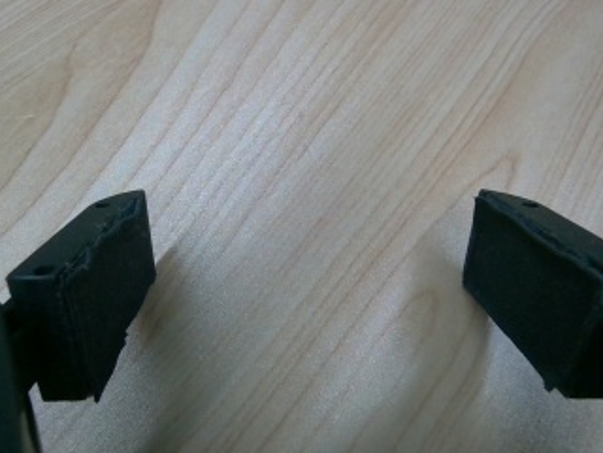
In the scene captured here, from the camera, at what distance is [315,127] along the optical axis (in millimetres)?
122

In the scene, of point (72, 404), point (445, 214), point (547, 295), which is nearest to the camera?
point (547, 295)

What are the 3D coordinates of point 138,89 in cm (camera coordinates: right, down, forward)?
(-5.1, -4.2, 12.4)

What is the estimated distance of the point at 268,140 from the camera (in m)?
0.119

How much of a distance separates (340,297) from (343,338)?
0.39 inches

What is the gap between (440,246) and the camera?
0.108 meters

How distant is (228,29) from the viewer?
13.6cm

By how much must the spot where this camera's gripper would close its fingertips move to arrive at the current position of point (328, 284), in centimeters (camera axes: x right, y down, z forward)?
(0.3, 1.2, -0.9)

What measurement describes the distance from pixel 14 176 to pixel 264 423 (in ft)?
0.312

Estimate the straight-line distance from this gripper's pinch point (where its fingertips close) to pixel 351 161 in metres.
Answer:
0.023

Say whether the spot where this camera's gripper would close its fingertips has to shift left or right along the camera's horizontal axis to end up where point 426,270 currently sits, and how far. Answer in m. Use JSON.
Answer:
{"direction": "right", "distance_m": 0.027}

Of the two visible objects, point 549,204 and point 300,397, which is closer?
point 300,397

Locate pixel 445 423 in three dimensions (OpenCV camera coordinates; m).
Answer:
(0.032, 0.043, 0.091)

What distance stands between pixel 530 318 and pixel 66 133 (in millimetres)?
125

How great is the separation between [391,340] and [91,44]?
130 millimetres

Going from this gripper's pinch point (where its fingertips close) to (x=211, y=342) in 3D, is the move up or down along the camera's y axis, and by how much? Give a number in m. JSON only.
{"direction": "down", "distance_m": 0.025}

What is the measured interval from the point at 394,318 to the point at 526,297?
3.3 centimetres

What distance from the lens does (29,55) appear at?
128mm

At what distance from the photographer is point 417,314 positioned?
0.331 ft

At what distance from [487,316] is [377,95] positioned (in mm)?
71

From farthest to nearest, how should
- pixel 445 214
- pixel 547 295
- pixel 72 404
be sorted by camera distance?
pixel 445 214 → pixel 72 404 → pixel 547 295

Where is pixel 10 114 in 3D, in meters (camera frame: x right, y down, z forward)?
(-0.088, -0.034, 0.119)

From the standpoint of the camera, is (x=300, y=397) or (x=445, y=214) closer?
(x=300, y=397)

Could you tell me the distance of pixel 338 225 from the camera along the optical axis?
109 mm

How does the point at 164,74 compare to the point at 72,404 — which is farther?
the point at 164,74

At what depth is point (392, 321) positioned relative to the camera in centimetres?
10.0

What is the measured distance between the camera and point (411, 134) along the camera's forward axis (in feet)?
0.401
